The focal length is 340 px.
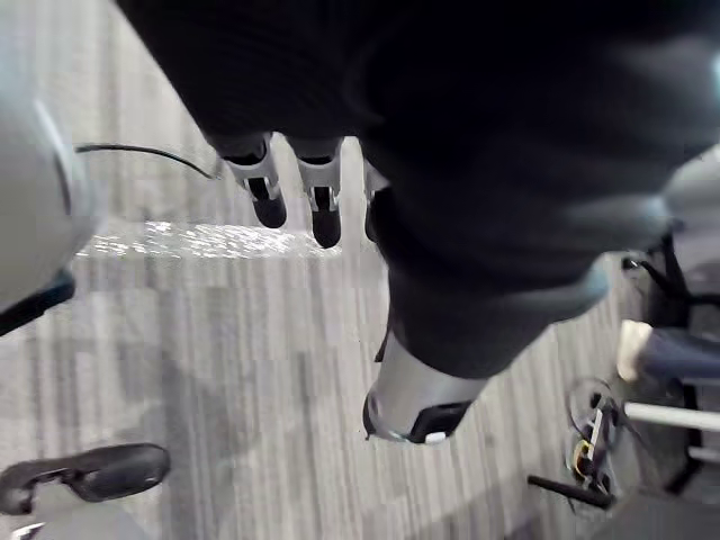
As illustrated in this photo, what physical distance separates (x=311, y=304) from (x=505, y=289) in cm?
63.2

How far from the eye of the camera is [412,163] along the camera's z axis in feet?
0.216

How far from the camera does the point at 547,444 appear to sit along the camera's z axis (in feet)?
3.556

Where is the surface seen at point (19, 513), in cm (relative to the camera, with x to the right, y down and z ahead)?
(-45.3, 30.1, 43.0)

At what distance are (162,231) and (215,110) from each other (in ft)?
1.827

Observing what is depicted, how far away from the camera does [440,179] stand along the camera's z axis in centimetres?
6.4

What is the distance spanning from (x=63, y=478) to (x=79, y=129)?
0.491m

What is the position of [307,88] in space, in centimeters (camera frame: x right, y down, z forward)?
(-1.3, -4.0, 7.0)

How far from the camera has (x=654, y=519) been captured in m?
0.644

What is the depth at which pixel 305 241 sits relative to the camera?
692mm

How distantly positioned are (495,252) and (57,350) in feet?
2.043

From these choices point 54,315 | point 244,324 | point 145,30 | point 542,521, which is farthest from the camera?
point 542,521

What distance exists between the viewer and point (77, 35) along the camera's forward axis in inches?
19.97

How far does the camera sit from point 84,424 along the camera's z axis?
1.596 ft

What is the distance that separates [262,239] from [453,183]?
0.621 metres

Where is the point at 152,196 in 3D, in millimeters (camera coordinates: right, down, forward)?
(-347, -136, 548)

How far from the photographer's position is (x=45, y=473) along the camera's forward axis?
448mm

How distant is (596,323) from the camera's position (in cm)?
130.1

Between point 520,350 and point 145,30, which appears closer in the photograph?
point 145,30

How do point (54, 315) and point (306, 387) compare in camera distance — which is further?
point (306, 387)

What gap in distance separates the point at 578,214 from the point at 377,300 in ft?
2.357

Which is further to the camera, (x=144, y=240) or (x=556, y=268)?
(x=144, y=240)

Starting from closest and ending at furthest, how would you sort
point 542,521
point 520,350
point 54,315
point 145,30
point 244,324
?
1. point 145,30
2. point 520,350
3. point 54,315
4. point 244,324
5. point 542,521
